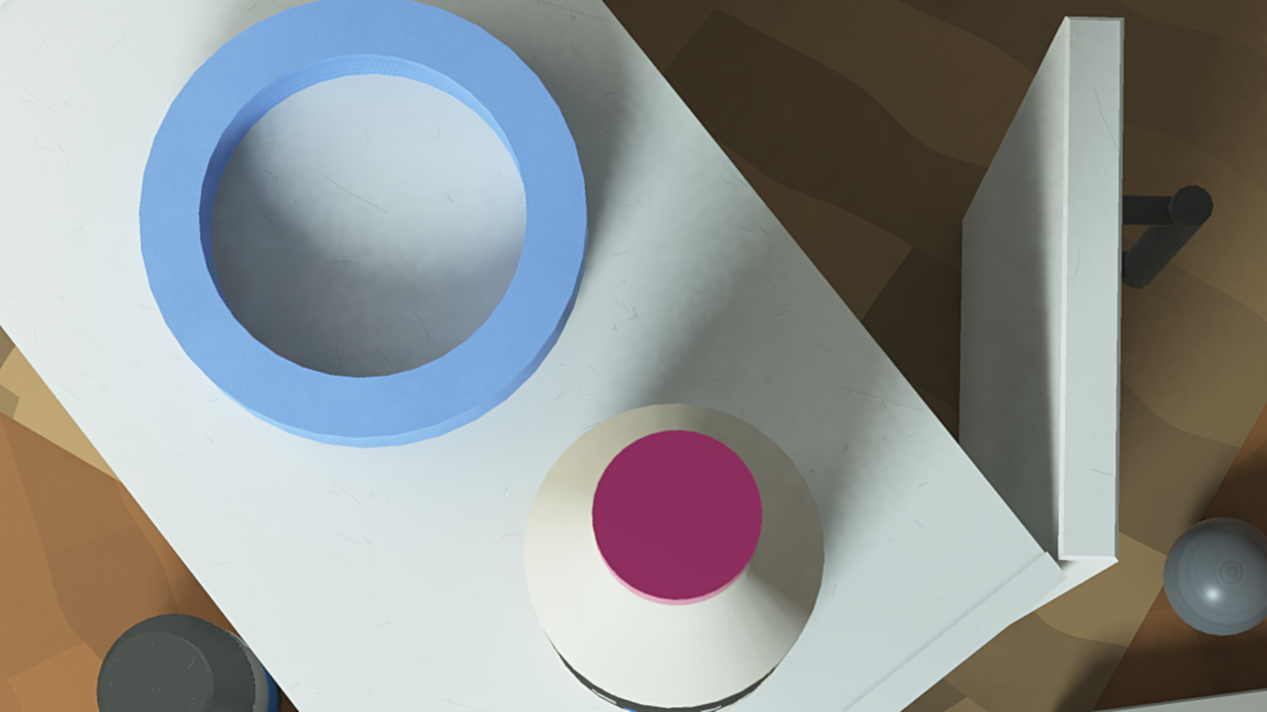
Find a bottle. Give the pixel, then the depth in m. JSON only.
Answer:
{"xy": [673, 559], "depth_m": 0.674}

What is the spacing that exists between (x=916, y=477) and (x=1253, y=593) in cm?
30.4

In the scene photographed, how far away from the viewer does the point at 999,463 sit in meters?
1.072

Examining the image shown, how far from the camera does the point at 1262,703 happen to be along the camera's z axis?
46.63 inches

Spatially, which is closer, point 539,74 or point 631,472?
point 631,472

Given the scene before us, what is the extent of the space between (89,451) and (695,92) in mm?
225

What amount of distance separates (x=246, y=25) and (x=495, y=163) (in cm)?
6.8

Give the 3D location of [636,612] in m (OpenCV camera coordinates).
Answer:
(0.001, 0.048, 0.726)

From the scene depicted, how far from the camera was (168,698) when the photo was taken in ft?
3.537

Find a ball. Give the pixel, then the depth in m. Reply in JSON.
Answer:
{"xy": [1218, 576], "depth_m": 1.181}

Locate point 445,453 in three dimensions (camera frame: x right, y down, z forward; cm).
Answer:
(-4.4, 2.3, 90.9)

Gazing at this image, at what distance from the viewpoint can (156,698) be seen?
42.45 inches

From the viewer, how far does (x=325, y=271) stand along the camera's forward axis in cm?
91.4

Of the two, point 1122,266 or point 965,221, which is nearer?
point 1122,266

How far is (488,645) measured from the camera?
90.3cm

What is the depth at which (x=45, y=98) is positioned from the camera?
92.0 centimetres

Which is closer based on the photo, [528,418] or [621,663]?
[621,663]

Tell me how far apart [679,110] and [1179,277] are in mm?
352

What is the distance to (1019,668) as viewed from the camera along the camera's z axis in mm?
1214
